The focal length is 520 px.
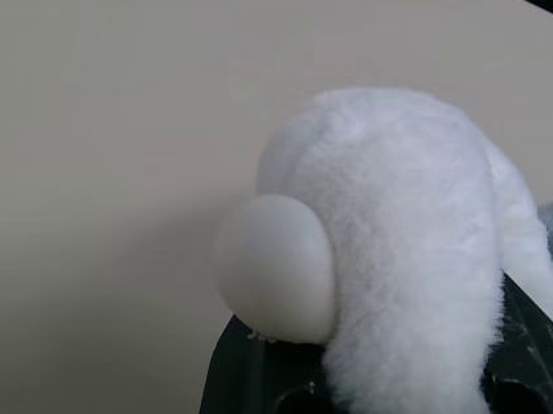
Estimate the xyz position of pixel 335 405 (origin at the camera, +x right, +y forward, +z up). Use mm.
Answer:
(7, 60, -23)

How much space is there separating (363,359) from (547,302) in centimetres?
5.1

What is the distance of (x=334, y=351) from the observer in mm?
61

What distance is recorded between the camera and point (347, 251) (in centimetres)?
6.2

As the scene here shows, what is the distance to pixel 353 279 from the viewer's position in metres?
0.061

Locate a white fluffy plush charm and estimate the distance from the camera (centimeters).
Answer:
(406, 249), 6.0 centimeters

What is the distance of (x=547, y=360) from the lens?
6.1 centimetres

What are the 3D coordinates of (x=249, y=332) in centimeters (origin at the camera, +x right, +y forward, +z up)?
(-0.3, 7.0, -1.7)

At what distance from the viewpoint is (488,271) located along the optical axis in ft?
0.207

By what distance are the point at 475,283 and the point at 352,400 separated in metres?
0.020

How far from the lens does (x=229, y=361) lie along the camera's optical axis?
0.067 meters

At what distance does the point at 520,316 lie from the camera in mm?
66

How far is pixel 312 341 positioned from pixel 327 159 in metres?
0.023

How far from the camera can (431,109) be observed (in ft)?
0.246
